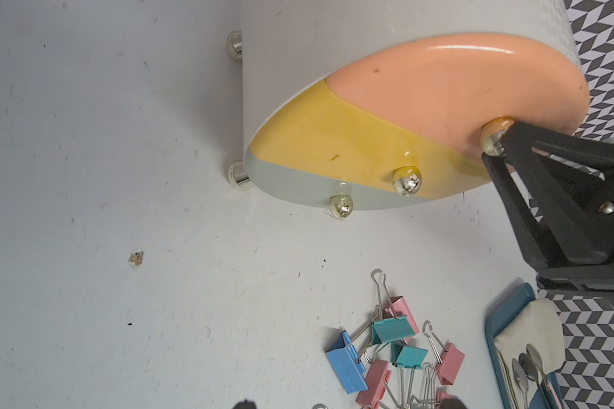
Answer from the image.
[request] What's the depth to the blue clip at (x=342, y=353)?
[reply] Looks like 13.4 inches.
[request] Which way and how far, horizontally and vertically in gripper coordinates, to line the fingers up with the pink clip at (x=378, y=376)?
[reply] Shift 2.1 inches right and 9.1 inches down.
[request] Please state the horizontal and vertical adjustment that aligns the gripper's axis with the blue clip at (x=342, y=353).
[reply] Move 0.5 inches right and 7.1 inches down.
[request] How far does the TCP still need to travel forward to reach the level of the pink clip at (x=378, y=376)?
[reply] 7.8 inches more.
